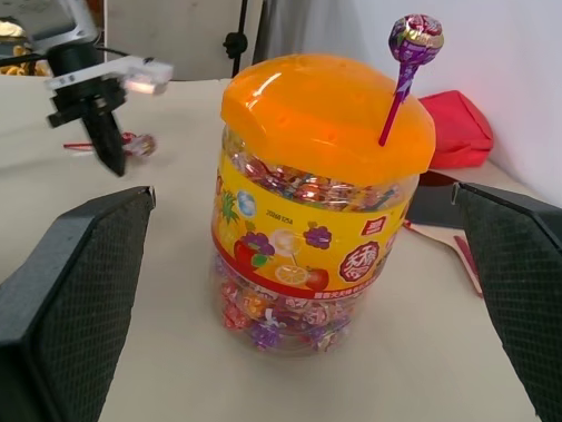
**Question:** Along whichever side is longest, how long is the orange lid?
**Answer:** About 5.5 in

